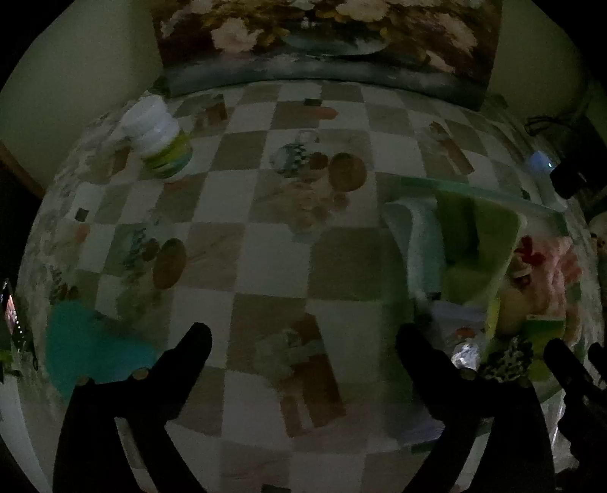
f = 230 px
Compute the depth of pixel (389, 257) in camera coordinates. Roughly is fine. Say it as you would aloud. Nineteen centimetres
I'm checking: pixel (245, 371) further than 10 centimetres from the camera? Yes
Is pixel (382, 412) or pixel (140, 290) the nearer one? Pixel (382, 412)
Which is nearer to us in this shot, pixel (486, 339) or pixel (161, 145)? Pixel (486, 339)
distance pixel (382, 412) and pixel (140, 290)
Roughly is fine. Say it as you would aloud. Twenty-four centimetres
Guess how far pixel (317, 313) is from the lens. Roughly is fine. Say it as you would aloud. Eighteen centimetres
Distance, pixel (245, 371) to pixel (161, 145)? Roughly is fine. Say it as you would aloud. Twenty-two centimetres
what's the real distance pixel (486, 339) to pixel (389, 257)
Roughly is fine. Say it as you would aloud. Eleven centimetres
